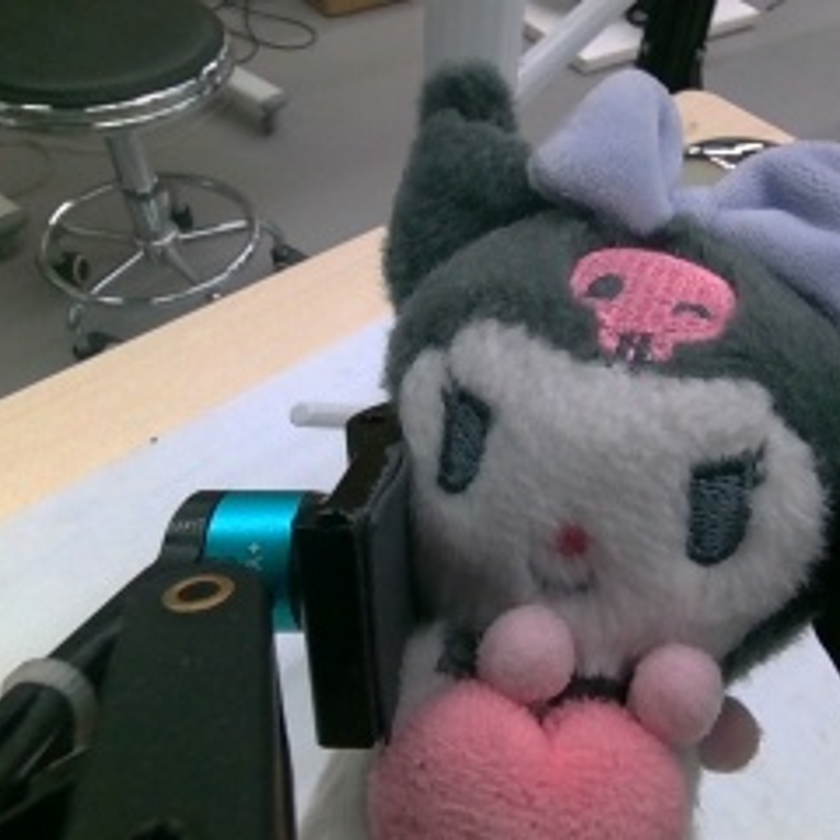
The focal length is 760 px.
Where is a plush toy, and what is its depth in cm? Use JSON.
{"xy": [663, 337], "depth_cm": 7.6}
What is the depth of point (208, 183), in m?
1.235
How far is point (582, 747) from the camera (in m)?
0.070
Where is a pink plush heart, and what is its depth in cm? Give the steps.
Position in the image: (488, 775)
Endpoints: (379, 759), (673, 759)
Size in pixels = 673 - 379 = 294 px
Physical size ≈ 2.8 cm
Distance from the camera = focal length · physical size / size in pixels = 760 · 2.8 / 294 = 7.2 cm
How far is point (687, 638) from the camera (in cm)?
7.7
